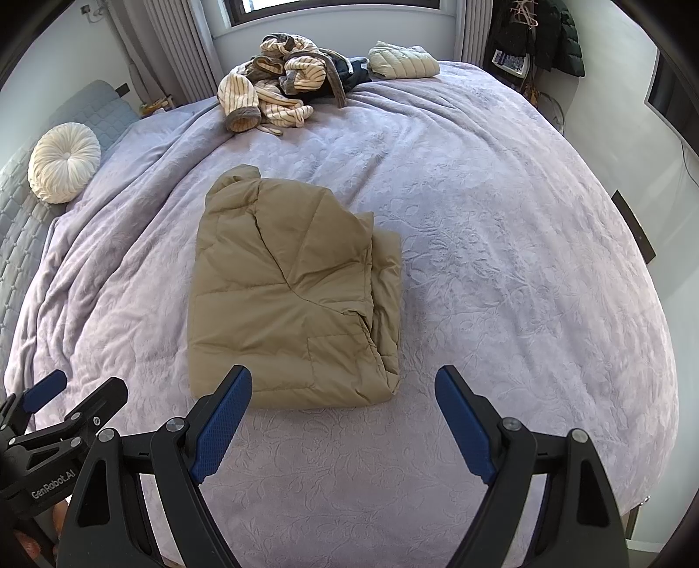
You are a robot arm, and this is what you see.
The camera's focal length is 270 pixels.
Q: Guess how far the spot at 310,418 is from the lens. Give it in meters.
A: 0.343
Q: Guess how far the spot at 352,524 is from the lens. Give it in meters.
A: 0.264
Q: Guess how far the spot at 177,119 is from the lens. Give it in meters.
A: 0.914
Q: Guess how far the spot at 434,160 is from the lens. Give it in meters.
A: 0.552
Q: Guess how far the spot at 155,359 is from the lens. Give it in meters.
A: 0.406
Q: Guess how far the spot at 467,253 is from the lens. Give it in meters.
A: 0.438
